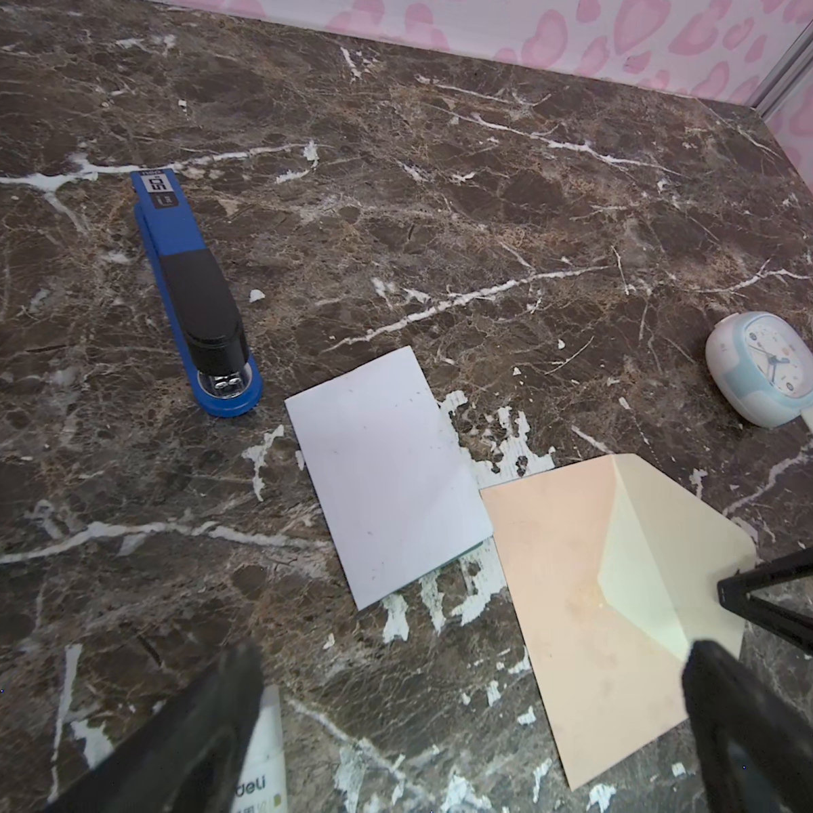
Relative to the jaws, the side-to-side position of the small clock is 26 cm to the right.
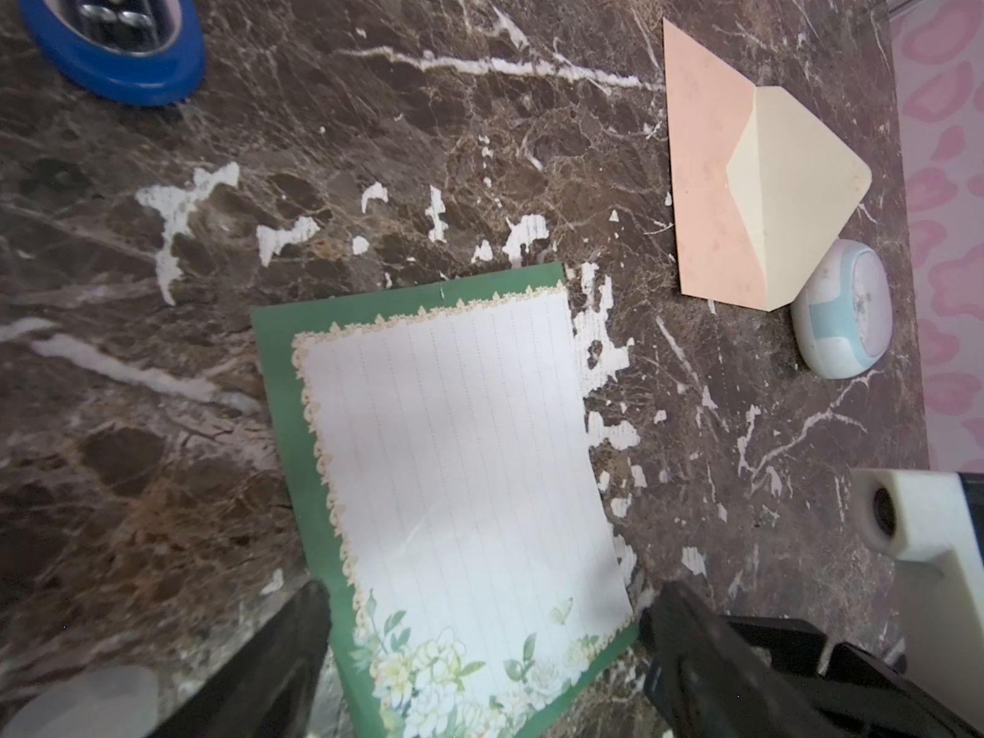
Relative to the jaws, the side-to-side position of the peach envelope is 21 cm to the right.
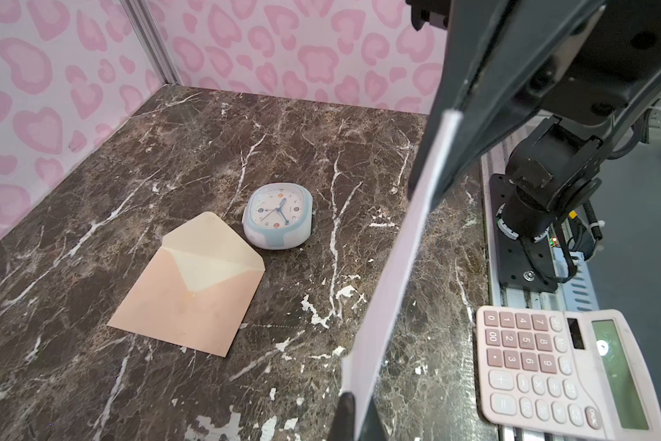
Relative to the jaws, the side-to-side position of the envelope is 21 cm to the left.
